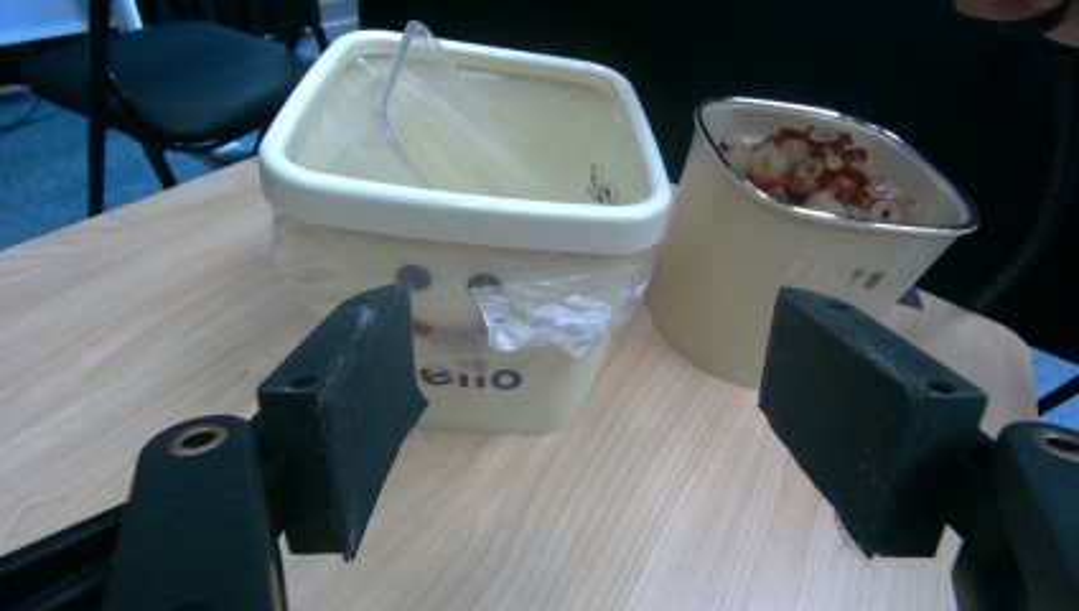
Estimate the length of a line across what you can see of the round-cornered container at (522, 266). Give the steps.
True size: about 20.6 cm
Opposite edges: (429, 427), (483, 46)
Size in the image = sqrt((483 - 429)^2 + (427 - 46)^2) = 385 px
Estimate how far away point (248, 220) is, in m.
0.396
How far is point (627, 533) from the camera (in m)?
0.264
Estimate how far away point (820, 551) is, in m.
0.271
